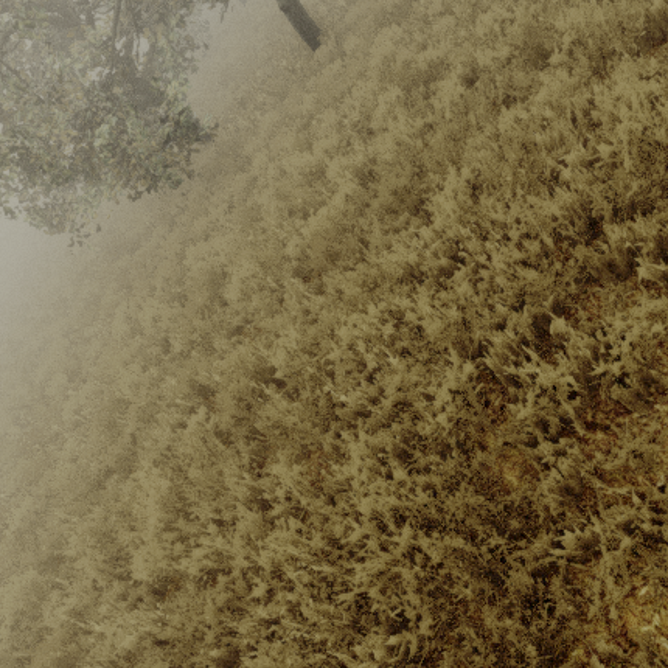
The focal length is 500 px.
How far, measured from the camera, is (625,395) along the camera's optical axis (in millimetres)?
2961

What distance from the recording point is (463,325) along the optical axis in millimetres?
3857

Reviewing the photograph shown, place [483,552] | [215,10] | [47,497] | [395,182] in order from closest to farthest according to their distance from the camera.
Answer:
[483,552]
[395,182]
[47,497]
[215,10]

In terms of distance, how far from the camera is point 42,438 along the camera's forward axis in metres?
9.16

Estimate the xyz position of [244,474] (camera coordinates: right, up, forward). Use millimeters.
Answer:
(-849, -1313, 4616)

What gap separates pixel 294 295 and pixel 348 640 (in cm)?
358

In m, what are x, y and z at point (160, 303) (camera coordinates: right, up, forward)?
(-3.04, 0.53, 8.46)

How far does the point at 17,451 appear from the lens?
32.0 ft

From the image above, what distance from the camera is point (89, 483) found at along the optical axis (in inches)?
274

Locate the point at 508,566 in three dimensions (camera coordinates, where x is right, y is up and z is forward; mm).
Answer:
(989, -1329, 2936)

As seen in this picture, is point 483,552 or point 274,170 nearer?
point 483,552

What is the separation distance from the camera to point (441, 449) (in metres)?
3.63

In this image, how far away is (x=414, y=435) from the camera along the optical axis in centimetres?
394

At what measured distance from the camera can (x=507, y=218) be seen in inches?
158

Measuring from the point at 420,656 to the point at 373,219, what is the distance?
13.3ft

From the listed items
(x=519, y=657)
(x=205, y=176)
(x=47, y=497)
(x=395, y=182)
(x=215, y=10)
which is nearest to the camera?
(x=519, y=657)

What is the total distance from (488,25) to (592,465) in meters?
5.31

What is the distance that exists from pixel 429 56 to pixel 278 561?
21.2 ft

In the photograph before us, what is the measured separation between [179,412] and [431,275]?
3.78 metres

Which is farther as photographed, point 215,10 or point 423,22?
point 215,10

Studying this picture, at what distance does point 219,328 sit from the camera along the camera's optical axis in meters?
6.86

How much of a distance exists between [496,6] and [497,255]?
400cm
